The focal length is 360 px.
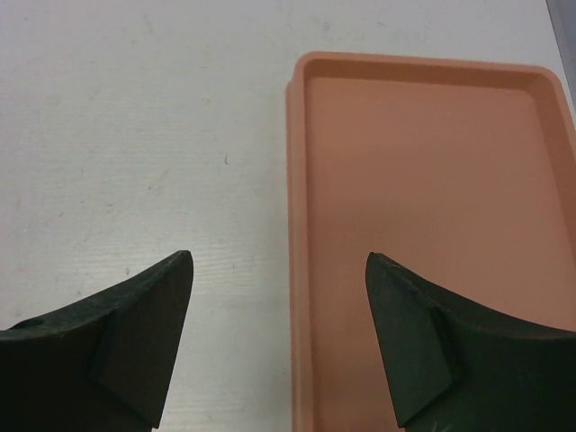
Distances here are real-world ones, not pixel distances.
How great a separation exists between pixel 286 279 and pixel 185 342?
8.7 centimetres

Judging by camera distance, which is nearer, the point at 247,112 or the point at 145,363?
the point at 145,363

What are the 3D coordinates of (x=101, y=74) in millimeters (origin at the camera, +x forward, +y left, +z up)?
(309, 163, 124)

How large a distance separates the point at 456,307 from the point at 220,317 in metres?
0.206

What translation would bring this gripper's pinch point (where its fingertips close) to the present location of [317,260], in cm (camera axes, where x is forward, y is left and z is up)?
(11.5, -2.6, -1.5)

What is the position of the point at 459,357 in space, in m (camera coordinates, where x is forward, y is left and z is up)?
(0.071, -0.035, -0.029)

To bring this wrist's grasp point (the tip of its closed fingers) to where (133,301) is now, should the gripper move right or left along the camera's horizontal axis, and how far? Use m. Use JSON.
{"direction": "left", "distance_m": 0.037}

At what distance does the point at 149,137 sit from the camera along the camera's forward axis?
29.7 centimetres

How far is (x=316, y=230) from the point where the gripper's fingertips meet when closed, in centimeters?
12.3

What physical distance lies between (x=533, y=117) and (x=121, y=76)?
361 millimetres

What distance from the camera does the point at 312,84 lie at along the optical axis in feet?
0.980

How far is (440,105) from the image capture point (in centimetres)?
30.3

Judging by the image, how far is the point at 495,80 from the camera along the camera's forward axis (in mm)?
303

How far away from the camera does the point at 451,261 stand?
26.8cm

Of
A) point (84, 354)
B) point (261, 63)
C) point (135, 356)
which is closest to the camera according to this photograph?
point (84, 354)

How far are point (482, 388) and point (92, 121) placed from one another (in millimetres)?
326

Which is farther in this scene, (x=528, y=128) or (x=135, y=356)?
(x=528, y=128)

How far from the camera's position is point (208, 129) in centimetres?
30.2

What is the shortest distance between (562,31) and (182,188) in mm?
404

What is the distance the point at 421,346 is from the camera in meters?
0.090

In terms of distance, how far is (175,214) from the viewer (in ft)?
0.922

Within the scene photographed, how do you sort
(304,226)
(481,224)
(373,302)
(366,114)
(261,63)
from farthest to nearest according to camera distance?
(261,63) > (366,114) > (481,224) > (304,226) > (373,302)

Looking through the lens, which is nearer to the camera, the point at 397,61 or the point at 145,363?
the point at 145,363

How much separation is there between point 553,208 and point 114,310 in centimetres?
32.3

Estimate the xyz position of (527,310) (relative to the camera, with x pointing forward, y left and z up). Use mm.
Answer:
(258, -178, -70)

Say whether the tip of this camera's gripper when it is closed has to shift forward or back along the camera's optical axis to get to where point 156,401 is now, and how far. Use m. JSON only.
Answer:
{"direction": "back", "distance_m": 0.042}

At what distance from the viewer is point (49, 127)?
293 millimetres
